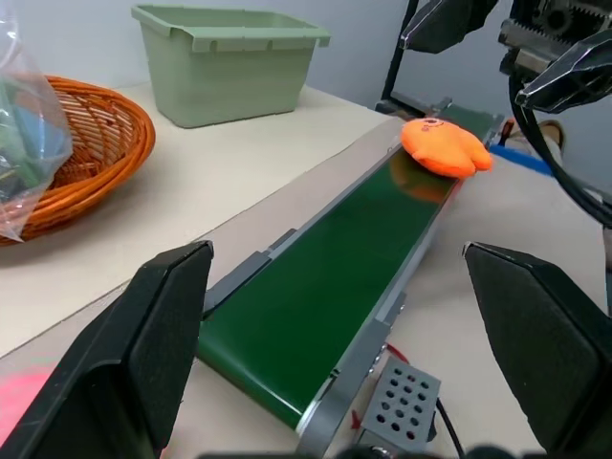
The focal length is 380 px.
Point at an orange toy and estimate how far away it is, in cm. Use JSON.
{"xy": [446, 145], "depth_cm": 40.7}
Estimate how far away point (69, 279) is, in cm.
31.6
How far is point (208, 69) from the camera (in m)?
0.532
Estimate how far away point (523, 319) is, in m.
0.077
